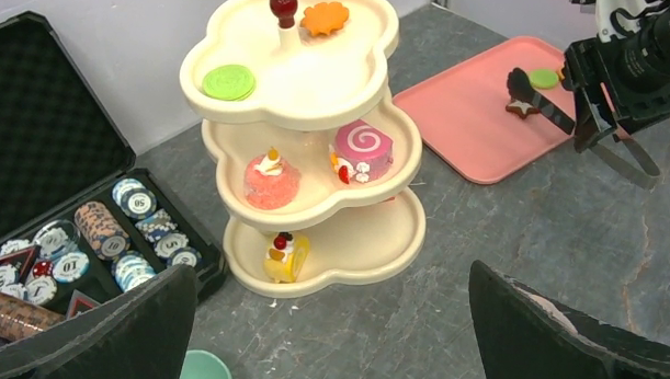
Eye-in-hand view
Which is at less depth: the point at x=48, y=91 or the point at x=194, y=38?
the point at x=48, y=91

Quick sanity check: the point at x=331, y=99 more than 90 cm out from the camera?
no

Work out how far the point at x=201, y=334 is from the camera's viewpoint.
51.7 cm

Estimate the true distance between the point at x=48, y=91 and the point at x=192, y=295.
54.1 cm

What's the distance between the point at x=9, y=368 and the point at x=194, y=38?
70.7 cm

the point at x=9, y=368 or the point at x=192, y=295 nearer to camera
the point at x=9, y=368

How far are the point at x=331, y=99 and the point at x=613, y=271 from each other?
37.9 cm

